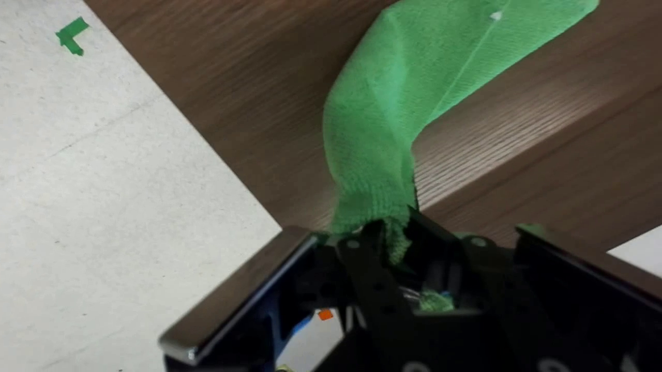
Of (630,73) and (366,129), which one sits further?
(630,73)

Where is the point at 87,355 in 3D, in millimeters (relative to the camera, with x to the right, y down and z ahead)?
(-900, 625, 1403)

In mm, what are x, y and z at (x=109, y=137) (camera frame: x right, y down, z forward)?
(-579, -129, 994)

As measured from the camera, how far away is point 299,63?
237 millimetres

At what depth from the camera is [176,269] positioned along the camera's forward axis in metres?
1.261

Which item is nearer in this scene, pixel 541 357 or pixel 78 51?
pixel 541 357

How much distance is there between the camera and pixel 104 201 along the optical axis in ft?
3.575

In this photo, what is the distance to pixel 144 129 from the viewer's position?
997 mm

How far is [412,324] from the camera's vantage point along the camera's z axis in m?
0.081

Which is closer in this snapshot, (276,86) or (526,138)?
(276,86)

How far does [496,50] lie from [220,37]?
0.547 feet

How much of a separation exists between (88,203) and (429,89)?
1.138m

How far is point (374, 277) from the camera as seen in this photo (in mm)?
101

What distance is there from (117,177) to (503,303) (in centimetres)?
115.9

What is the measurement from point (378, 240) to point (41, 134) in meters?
1.129

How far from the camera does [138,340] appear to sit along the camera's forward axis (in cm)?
140.3

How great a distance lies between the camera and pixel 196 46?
0.225 meters

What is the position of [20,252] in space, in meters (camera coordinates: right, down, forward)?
(-0.922, 0.197, 1.128)

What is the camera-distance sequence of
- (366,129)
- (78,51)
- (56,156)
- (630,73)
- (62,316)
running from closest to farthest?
(366,129), (630,73), (78,51), (56,156), (62,316)

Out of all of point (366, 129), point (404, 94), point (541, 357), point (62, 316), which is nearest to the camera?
point (541, 357)

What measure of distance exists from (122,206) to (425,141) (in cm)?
107.7

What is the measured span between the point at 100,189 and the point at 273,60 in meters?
1.038

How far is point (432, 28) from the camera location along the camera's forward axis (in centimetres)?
22.1
